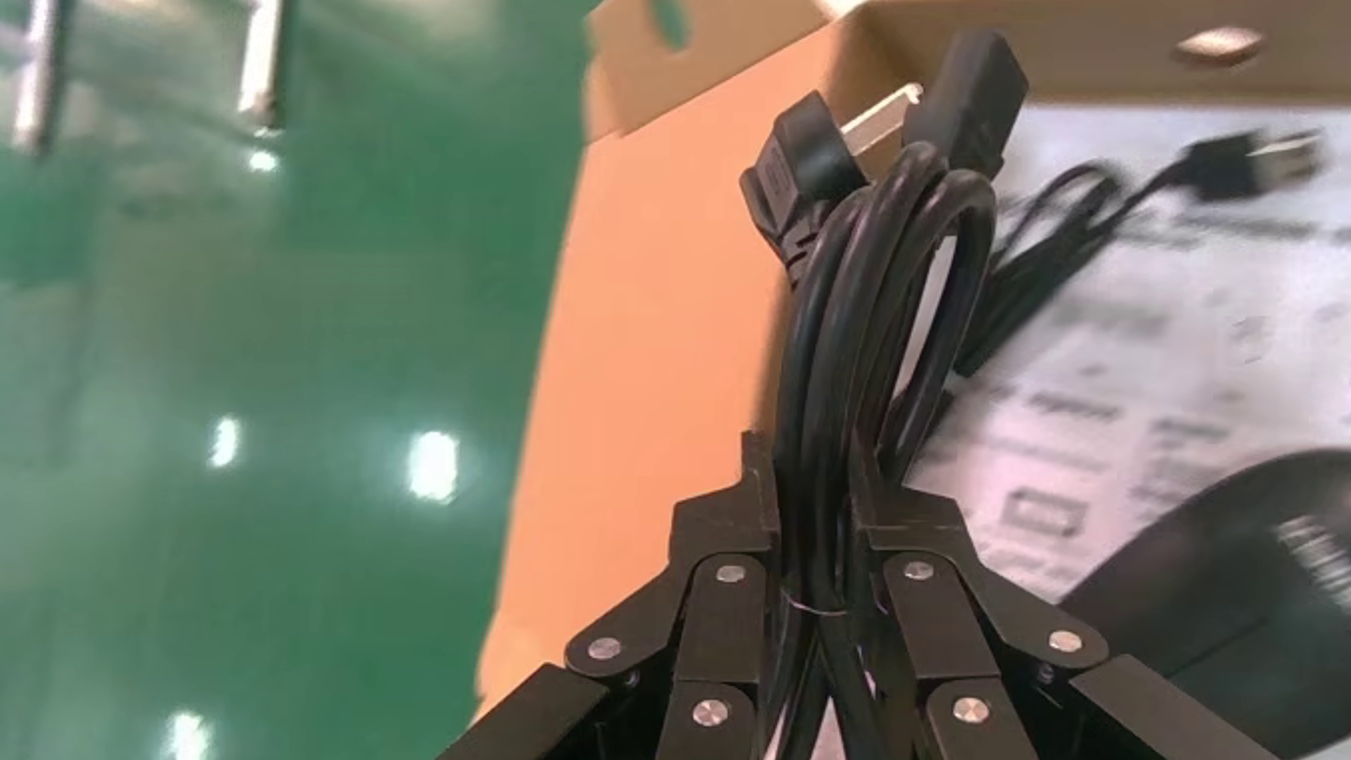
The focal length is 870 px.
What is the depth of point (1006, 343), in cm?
25.7
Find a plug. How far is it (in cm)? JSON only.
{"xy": [1240, 165], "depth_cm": 23.3}
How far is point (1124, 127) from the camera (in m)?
0.250
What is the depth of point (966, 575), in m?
0.122
